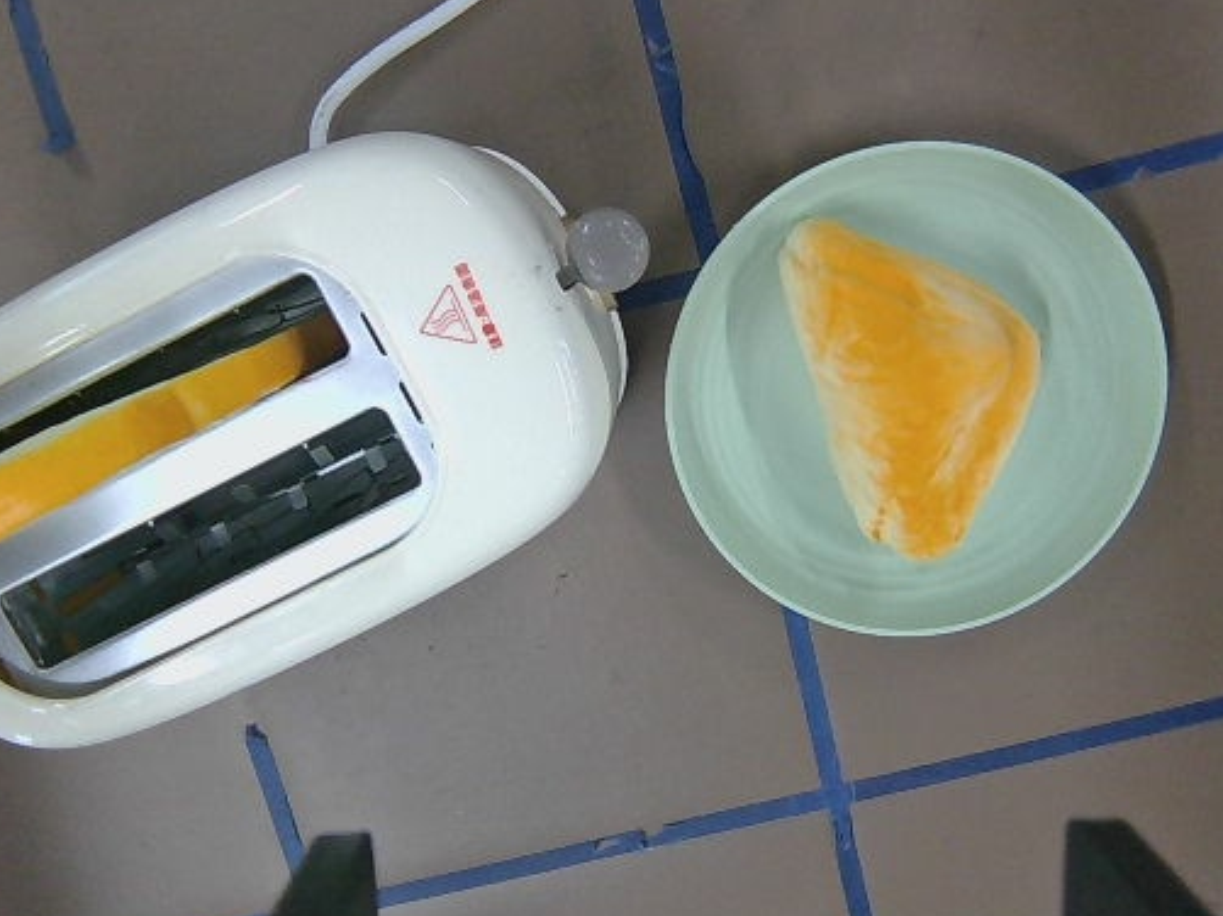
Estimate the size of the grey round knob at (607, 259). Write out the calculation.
Real size ≈ 2.4 cm
Endpoints: (607, 208), (607, 291)
Size in the image = 291 − 208 = 83 px
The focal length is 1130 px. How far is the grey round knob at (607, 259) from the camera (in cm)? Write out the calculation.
Distance = focal length × real size / size in the image = 1130 × 2.4 / 83 = 32.7 cm
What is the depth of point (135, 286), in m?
0.311
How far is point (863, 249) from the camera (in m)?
0.432
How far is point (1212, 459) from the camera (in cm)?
47.6
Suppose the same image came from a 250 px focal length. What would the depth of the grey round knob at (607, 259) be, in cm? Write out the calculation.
Distance = focal length × real size / size in the image = 250 × 2.4 / 83 = 7.2 cm
